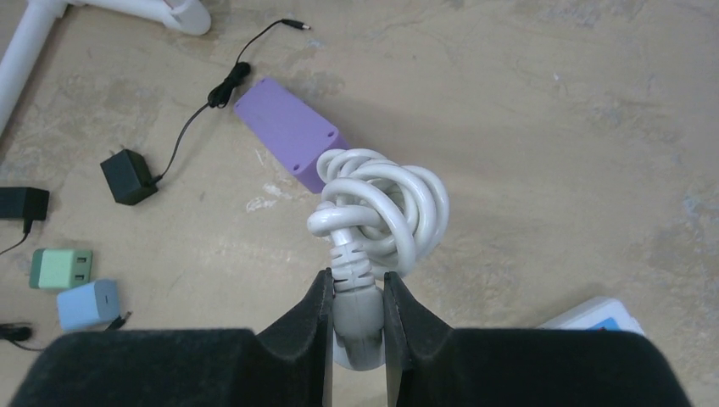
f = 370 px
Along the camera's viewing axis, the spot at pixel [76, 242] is 0.401 m out.
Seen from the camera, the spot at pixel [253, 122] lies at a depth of 0.335 m.
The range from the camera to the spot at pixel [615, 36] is 0.372 m.
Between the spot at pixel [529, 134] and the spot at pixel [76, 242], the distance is 0.496 m.
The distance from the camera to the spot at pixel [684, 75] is 0.358 m.
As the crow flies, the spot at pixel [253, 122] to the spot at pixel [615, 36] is 0.373 m.
